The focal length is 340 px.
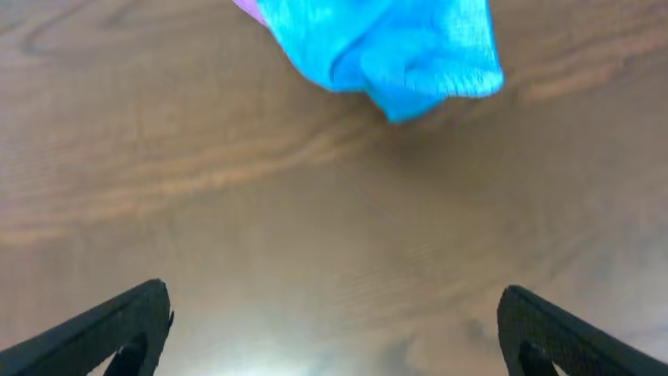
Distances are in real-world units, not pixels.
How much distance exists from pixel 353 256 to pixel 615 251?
234mm

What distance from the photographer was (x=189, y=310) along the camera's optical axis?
0.31 m

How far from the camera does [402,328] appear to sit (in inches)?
11.68

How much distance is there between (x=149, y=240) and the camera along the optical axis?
33.4 cm

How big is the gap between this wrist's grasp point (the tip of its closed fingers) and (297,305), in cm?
22.8

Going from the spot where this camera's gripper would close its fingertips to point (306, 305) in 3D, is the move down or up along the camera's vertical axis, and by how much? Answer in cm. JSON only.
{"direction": "down", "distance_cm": 7.3}

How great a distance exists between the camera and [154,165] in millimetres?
353

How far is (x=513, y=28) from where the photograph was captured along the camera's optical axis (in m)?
0.36

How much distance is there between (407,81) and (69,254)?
1.206 feet

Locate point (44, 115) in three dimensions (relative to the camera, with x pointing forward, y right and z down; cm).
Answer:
(37.8, -32.3, -8.0)

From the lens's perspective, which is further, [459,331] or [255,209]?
[255,209]

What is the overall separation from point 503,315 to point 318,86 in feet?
1.02

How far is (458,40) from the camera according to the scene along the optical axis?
359 millimetres

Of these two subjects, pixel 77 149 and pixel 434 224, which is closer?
pixel 434 224

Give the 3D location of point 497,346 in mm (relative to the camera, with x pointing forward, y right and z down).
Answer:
(287, 142, 137)

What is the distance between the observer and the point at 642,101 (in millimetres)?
330

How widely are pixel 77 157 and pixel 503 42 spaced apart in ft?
1.55

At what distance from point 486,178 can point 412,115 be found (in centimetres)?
9.4

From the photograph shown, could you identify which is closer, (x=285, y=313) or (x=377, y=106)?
(x=285, y=313)

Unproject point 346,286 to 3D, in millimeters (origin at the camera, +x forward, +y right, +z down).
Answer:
(309, 14, 91)

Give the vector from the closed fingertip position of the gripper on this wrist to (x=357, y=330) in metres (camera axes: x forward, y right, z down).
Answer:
(0.204, 0.024, 0.093)

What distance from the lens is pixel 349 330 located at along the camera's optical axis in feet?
0.98

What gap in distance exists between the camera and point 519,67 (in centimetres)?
34.9

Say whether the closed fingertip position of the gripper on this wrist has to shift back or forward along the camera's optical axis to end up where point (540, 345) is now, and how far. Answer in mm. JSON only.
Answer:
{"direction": "back", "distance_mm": 21}

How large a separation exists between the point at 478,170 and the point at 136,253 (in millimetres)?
344
